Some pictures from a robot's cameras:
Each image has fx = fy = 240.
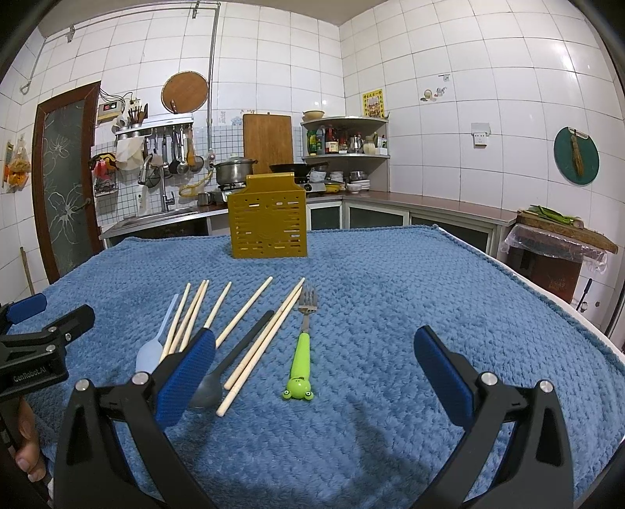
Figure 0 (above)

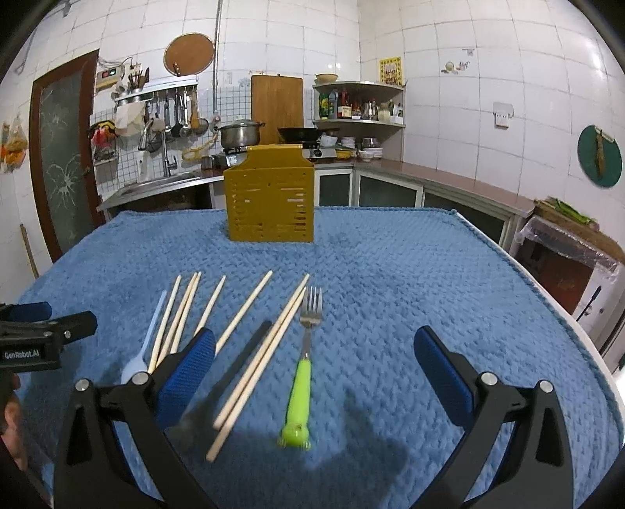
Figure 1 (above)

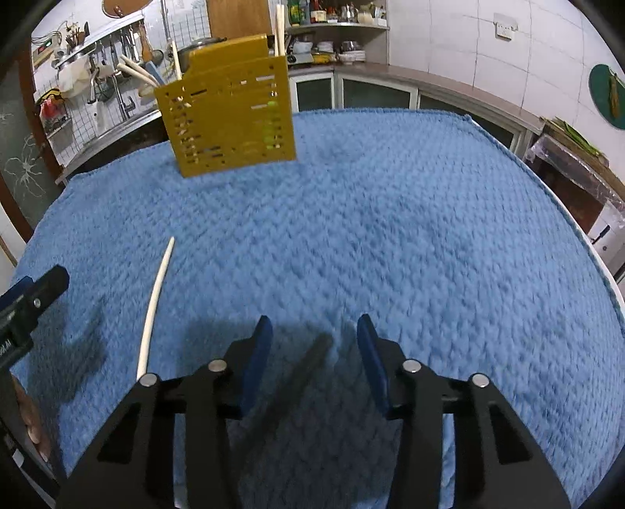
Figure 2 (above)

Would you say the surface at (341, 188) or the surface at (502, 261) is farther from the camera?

the surface at (341, 188)

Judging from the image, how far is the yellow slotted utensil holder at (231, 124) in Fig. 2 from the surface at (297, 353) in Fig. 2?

24.0 cm

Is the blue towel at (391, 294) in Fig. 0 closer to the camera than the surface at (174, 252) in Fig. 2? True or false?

false

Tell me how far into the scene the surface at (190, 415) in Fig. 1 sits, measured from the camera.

14.3 cm

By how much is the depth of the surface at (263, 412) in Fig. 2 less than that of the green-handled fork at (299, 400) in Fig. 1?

5.0 cm

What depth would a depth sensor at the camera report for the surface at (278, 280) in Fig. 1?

31.4 cm

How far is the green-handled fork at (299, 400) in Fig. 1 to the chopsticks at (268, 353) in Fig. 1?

5.8 cm

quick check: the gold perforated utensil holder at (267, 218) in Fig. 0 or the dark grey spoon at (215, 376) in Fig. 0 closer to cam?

the dark grey spoon

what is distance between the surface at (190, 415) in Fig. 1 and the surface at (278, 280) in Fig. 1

20.2 cm

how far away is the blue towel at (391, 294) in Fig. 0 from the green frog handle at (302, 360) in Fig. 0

17.4 cm

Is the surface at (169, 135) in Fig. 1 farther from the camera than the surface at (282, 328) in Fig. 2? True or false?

true

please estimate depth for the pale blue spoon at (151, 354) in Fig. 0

18.5 cm

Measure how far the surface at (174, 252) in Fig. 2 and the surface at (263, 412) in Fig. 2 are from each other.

15.1 cm

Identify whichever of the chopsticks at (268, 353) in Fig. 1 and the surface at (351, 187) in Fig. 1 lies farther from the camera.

the surface at (351, 187) in Fig. 1

